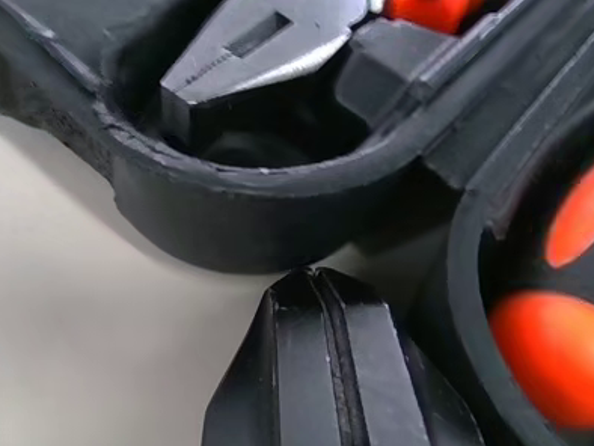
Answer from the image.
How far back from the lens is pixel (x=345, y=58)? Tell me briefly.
About 9.2 cm from the camera.
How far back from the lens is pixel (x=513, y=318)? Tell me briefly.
About 8.5 cm from the camera.
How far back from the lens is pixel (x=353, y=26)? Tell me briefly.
About 10.1 cm from the camera.
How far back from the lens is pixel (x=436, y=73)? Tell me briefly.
About 8.6 cm from the camera.
